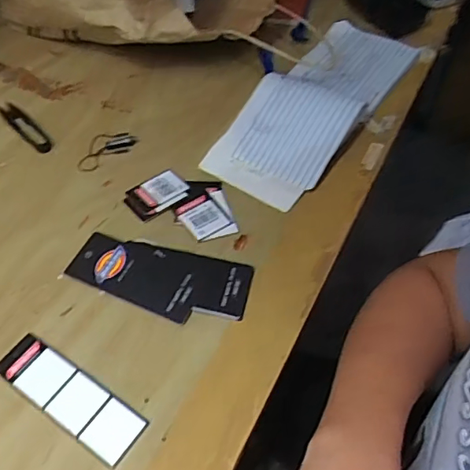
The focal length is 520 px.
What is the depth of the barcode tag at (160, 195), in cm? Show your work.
Endpoints: (131, 209), (183, 179)
Actual size ≈ 5.6 cm
Size in pixels = √((183 - 131)² + (209 - 179)²) = 60 px
Distance = focal length × actual size / size in pixels = 520 × 5.6 / 60 = 48.5 cm
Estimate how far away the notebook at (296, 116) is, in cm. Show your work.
Endpoints: (368, 33), (241, 191)
Actual size ≈ 20.5 cm
Size in pixels = √((368 - 241)² + (191 - 33)²) = 203 px
Distance = focal length × actual size / size in pixels = 520 × 20.5 / 203 = 52.5 cm
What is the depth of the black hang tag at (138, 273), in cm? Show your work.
Endpoints: (73, 258), (192, 310)
Actual size ≈ 10.5 cm
Size in pixels = √((192 - 73)² + (310 - 258)²) = 130 px
Distance = focal length × actual size / size in pixels = 520 × 10.5 / 130 = 42.0 cm
